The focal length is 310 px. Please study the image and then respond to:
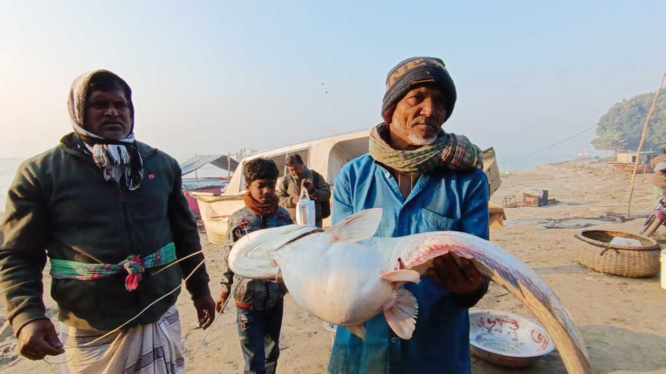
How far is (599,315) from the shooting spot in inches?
158

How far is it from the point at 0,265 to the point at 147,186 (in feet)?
2.60

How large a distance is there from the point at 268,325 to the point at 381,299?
76.8 inches

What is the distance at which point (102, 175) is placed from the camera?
1.84 metres

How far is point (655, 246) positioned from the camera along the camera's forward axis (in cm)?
483

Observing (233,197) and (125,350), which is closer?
(125,350)

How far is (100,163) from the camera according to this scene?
1818 millimetres

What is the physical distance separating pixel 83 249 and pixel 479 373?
345cm

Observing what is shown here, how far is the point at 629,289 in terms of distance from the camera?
15.2 feet

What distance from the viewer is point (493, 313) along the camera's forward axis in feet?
12.1

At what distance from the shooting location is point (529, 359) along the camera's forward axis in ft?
9.75

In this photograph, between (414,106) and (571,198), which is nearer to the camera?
(414,106)

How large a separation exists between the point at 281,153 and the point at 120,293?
6.27 meters

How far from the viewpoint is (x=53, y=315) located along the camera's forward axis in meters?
5.01

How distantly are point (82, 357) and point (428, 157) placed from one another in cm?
221

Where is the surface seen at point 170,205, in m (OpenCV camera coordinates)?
(-1.19, 0.14, 2.28)

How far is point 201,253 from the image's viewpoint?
2318 mm

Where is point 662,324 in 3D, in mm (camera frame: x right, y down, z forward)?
(3922, 1638, 3715)

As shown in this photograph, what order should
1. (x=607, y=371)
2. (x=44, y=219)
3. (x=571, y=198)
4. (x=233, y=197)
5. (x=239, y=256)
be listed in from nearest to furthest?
(x=239, y=256)
(x=44, y=219)
(x=607, y=371)
(x=233, y=197)
(x=571, y=198)

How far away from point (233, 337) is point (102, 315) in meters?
2.62

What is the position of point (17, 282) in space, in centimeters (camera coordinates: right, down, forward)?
(-169, 51, 167)

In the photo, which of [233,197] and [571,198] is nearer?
[233,197]

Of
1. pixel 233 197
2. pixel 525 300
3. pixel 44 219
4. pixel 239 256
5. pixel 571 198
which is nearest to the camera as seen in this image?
pixel 525 300
